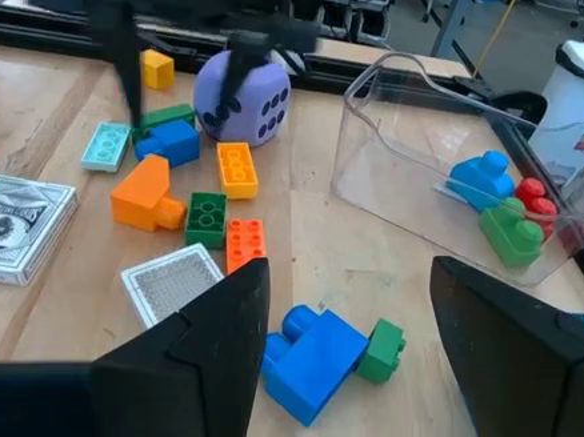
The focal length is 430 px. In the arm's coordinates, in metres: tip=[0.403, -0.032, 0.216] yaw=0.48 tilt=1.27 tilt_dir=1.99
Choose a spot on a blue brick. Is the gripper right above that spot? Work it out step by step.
Blue brick: pixel (312, 355)
Spot straight below the gripper: below the picture
Offset right in the picture ≈ 0.023 m
Offset up in the picture ≈ 0.084 m
Picture right, in the arm's axes = (cos(yaw), sin(yaw)) = (cos(0.48), sin(0.48)) = (0.887, 0.462)
Picture up, in the arm's axes = (-sin(yaw), cos(yaw)) = (-0.462, 0.887)
Move = offset right × picture right + offset up × picture up = 0.023 × (0.887, 0.462) + 0.084 × (-0.462, 0.887) = (-0.018, 0.085) m
Goal = tip + move = (0.403, -0.032) + (-0.018, 0.085) = (0.385, 0.053) m
Distance to move = √((-0.018)² + 0.085²) = 0.087 m
Lined up (within 0.02 m)? 0.087 ≥ 0.02, so no
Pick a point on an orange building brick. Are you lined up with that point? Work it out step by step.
Orange building brick: pixel (147, 209)
Spot straight below the gripper: below the picture
Offset right in the picture ≈ -0.115 m
Offset up in the picture ≈ 0.197 m
Picture right, in the arm's axes = (cos(yaw), sin(yaw)) = (cos(0.48), sin(0.48)) = (0.887, 0.462)
Picture up, in the arm's axes = (-sin(yaw), cos(yaw)) = (-0.462, 0.887)
Move = offset right × picture right + offset up × picture up = -0.115 × (0.887, 0.462) + 0.197 × (-0.462, 0.887) = (-0.193, 0.122) m
Goal = tip + move = (0.403, -0.032) + (-0.193, 0.122) = (0.210, 0.090) m
Distance to move = √((-0.193)² + 0.122²) = 0.228 m
Lined up (within 0.02 m)? 0.228 ≥ 0.02, so no
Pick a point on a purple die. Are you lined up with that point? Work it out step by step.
Purple die: pixel (244, 121)
Spot straight below the gripper: below the picture
Offset right in the picture ≈ -0.052 m
Offset up in the picture ≈ 0.329 m
Picture right, in the arm's axes = (cos(yaw), sin(yaw)) = (cos(0.48), sin(0.48)) = (0.887, 0.462)
Picture up, in the arm's axes = (-sin(yaw), cos(yaw)) = (-0.462, 0.887)
Move = offset right × picture right + offset up × picture up = -0.052 × (0.887, 0.462) + 0.329 × (-0.462, 0.887) = (-0.198, 0.268) m
Goal = tip + move = (0.403, -0.032) + (-0.198, 0.268) = (0.205, 0.236) m
Distance to move = √((-0.198)² + 0.268²) = 0.333 m
Lined up (within 0.02 m)? 0.333 ≥ 0.02, so no
